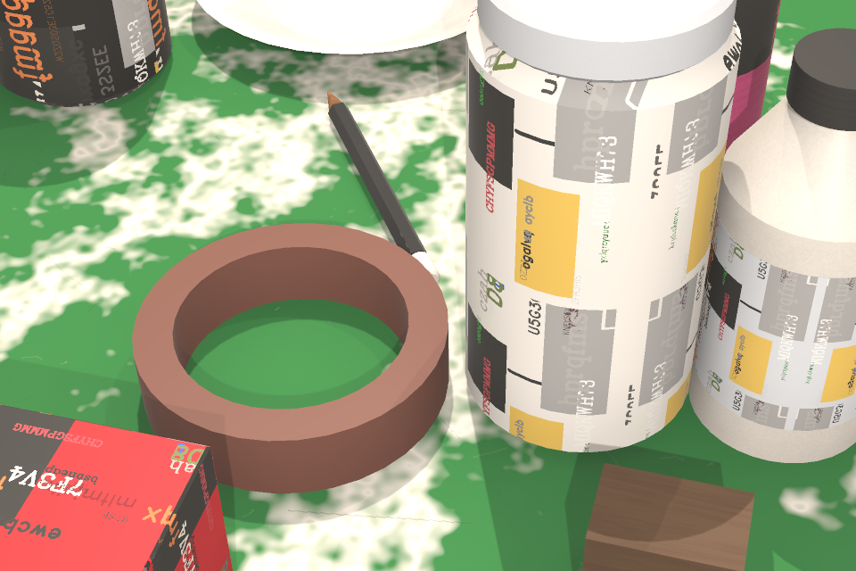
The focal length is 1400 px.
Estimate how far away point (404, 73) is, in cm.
60.3
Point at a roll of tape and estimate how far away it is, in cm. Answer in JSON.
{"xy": [306, 434], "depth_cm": 41.7}
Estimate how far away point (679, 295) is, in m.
0.402
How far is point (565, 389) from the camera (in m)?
0.416
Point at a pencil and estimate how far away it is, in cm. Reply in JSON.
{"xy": [378, 184], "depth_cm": 53.2}
